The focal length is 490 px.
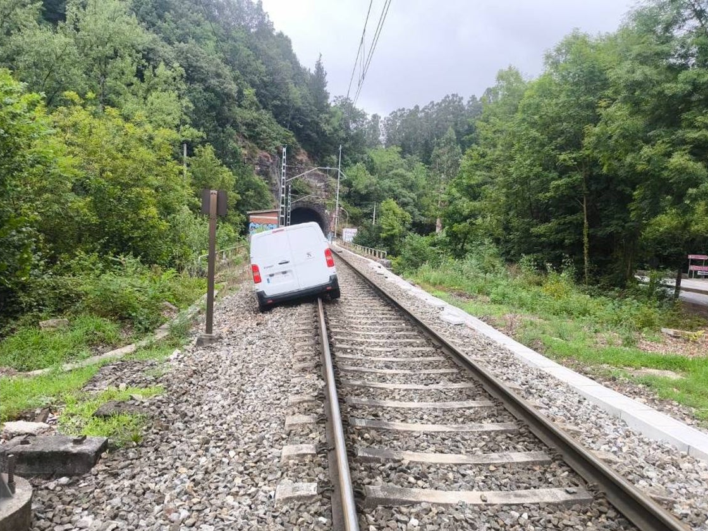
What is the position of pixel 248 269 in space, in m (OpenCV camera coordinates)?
(-4.99, 0.19, 23.37)

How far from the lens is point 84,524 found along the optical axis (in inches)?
128

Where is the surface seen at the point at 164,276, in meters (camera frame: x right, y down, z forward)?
(-4.72, 0.27, 12.27)

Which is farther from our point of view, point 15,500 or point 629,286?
point 629,286

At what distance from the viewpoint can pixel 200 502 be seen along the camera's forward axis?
3.49 metres

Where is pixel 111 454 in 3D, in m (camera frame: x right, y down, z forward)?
(-2.06, 1.61, 4.20)

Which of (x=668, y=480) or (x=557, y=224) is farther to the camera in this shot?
(x=557, y=224)

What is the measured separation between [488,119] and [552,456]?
4281 cm

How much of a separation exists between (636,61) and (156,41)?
5386 cm

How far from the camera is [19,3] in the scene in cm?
3188

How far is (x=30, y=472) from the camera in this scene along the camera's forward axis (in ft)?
12.6

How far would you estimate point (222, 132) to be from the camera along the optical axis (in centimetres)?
6245

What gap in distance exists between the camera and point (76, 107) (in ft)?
61.2

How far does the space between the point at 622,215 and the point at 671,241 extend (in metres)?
2.34

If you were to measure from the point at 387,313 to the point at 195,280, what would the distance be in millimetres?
7085

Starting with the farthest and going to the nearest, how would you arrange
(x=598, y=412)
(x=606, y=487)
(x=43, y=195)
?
1. (x=43, y=195)
2. (x=598, y=412)
3. (x=606, y=487)

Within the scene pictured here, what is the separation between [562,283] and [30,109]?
54.9 ft

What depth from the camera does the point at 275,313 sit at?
37.4ft

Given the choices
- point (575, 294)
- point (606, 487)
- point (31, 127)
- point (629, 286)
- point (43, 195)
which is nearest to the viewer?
point (606, 487)

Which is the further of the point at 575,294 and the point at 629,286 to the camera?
the point at 629,286

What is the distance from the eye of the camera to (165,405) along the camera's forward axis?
5.34 meters

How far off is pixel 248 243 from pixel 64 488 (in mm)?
30295

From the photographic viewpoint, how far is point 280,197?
1800 inches
